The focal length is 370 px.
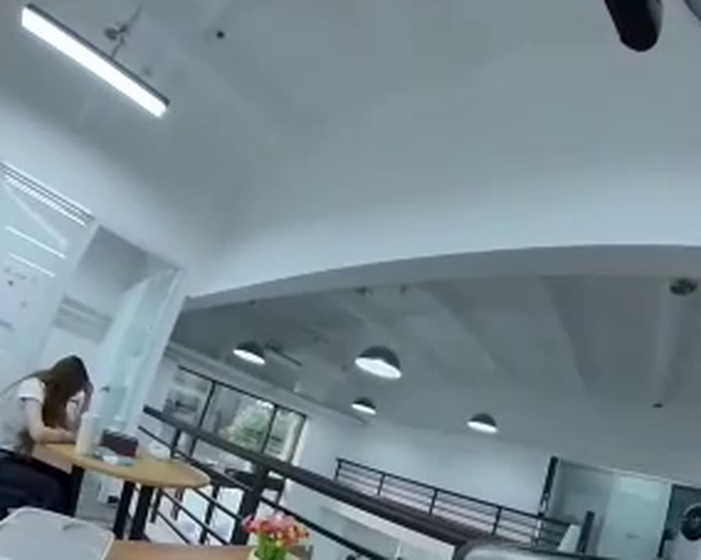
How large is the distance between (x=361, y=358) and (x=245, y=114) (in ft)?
8.65

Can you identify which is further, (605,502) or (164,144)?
(605,502)

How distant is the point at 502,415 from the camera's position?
19.680ft

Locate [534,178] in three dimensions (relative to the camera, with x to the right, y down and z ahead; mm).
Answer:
(875, -541, 1762)

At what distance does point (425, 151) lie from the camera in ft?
8.03

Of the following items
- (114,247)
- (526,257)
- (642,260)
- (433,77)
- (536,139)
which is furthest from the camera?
(114,247)

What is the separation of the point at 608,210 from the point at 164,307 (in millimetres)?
3697

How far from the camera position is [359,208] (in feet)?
8.45

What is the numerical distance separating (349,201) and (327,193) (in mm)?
326

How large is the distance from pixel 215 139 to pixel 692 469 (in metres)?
8.22

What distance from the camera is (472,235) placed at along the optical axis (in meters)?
1.80

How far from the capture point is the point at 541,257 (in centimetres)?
156.7

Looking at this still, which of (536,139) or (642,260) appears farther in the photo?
(536,139)

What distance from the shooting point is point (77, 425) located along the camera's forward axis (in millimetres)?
1710

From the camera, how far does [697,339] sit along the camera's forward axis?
3.34 metres

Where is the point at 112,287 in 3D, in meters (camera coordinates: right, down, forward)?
(-2.258, -0.045, 3.415)

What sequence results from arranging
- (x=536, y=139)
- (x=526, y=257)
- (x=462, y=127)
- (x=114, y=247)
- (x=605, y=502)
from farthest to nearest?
(x=605, y=502)
(x=114, y=247)
(x=462, y=127)
(x=536, y=139)
(x=526, y=257)

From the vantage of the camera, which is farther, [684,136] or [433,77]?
[433,77]

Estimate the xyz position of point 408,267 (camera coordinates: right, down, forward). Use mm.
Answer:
(311, -73, 2057)

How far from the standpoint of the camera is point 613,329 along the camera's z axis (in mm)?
3985

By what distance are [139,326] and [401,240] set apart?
2885mm

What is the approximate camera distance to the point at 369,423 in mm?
6589

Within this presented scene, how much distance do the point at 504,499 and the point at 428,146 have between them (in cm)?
573.1
